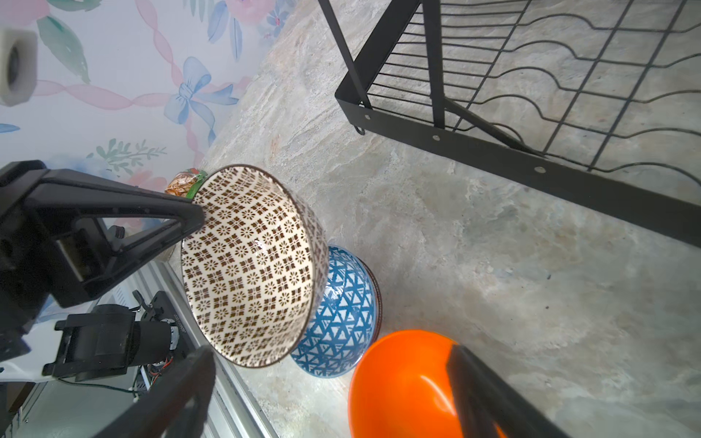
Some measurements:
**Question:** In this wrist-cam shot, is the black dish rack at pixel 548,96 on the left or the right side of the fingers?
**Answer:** right

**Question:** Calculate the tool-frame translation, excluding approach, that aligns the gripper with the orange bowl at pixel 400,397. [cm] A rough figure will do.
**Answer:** 6 centimeters to the right, 14 centimeters down

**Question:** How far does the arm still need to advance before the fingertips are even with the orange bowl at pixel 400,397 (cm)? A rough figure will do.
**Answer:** 6 centimeters

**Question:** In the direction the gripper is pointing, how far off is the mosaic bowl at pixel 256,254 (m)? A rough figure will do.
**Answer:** 0.10 meters

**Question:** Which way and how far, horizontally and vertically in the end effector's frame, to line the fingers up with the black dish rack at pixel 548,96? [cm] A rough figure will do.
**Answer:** 24 centimeters to the right, 8 centimeters up

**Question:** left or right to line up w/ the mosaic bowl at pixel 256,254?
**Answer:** left

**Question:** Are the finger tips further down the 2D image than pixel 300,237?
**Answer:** yes

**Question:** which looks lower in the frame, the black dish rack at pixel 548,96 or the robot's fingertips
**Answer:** the robot's fingertips

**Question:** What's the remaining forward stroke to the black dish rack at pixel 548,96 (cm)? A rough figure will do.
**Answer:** 24 centimeters

